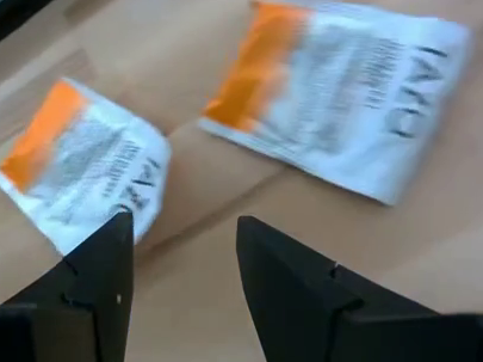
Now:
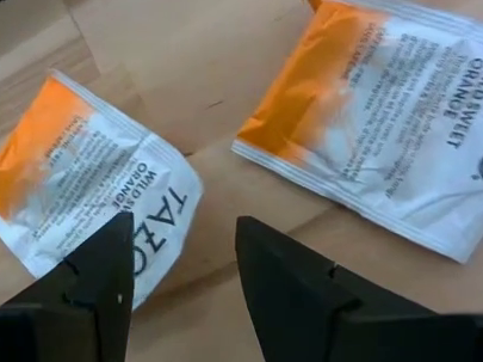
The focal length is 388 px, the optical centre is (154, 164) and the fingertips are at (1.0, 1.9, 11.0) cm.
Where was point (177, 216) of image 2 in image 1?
[155, 179]
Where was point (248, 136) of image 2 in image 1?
[211, 114]
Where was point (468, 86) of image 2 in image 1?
[379, 61]
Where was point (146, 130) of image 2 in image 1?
[131, 115]
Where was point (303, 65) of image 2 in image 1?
[249, 54]
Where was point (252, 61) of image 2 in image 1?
[214, 56]
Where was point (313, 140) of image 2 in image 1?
[261, 113]
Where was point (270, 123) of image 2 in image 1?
[226, 102]
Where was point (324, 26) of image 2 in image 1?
[263, 23]
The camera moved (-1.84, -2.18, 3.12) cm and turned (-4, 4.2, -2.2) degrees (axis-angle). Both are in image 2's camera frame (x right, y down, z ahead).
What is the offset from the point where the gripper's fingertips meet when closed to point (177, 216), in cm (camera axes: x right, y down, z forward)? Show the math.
Match in image 1: (155, 179)
Lens distortion: small
Without the rotation = (155, 179) rotated by (4, -4.2, 2.2) degrees = (126, 151)
Parallax in y = 151 - 216 = -65 px
Pixels from centre = 151 - 164 = -13 px
Depth = (focal length * move down - pixels from centre * move ahead) / parallax = (388 * (-2.18) - (-13) * 3.12) / (-65) = (-845.84 - (-40.56)) / (-65) = -805.28 / (-65) = 12.4 cm
Right of the camera = (x - centre x) * depth / focal length = (177 - 154) * 12.4 / 388 = 0.7 cm
Down from the camera = (y - centre y) * depth / focal length = (216 - 164) * 12.4 / 388 = 1.7 cm
Offset = (right, down, depth) - fingertips = (0.7, 1.7, 12.4) - (1.0, 1.9, 11.0) = (-0.3, -0.2, 1.4) cm
Between the fingers? maybe
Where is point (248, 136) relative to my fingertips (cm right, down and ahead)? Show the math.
Match in image 1: (211, 114)
Lens distortion: small
Without the rotation = (211, 114) rotated by (4, -4.2, 2.2) degrees = (185, 88)
Parallax in x = 185 - 248 = -63 px
Pixels from centre = 185 - 154 = 31 px
Depth = (focal length * move right - pixels from centre * move ahead) / parallax = (388 * (-1.84) - 31 * 3.12) / (-63) = (-713.92 - 96.72) / (-63) = -810.64 / (-63) = 12.9 cm
Right of the camera = (x - centre x) * depth / focal length = (248 - 154) * 12.9 / 388 = 3.1 cm
Down from the camera = (y - centre y) * depth / focal length = (136 - 164) * 12.9 / 388 = -0.9 cm
Offset = (right, down, depth) - fingertips = (3.1, -0.9, 12.9) - (1.0, 1.9, 11.0) = (2.1, -2.8, 1.9) cm
Between the fingers? no
